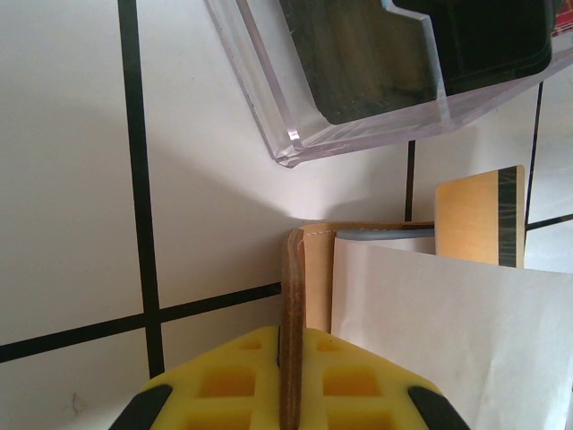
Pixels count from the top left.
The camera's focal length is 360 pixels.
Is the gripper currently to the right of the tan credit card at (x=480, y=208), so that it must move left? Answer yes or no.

No.

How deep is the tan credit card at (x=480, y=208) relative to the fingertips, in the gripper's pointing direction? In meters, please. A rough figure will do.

0.04 m.

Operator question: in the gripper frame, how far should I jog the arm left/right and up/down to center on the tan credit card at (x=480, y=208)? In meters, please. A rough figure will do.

0.06 m right, 0.02 m up.

